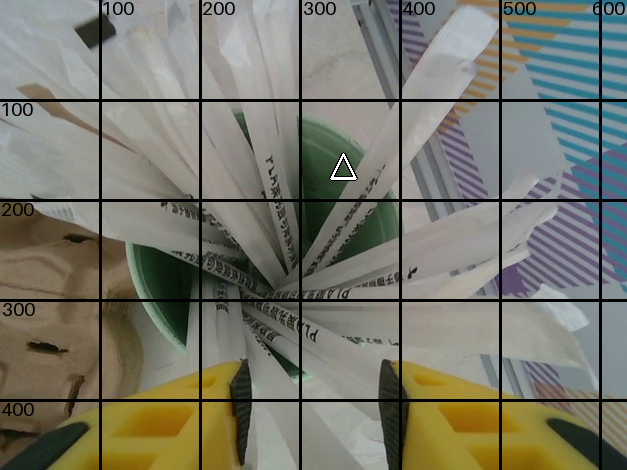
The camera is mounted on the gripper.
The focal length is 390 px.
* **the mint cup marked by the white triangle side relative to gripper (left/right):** Right
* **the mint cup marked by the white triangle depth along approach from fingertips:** 11cm
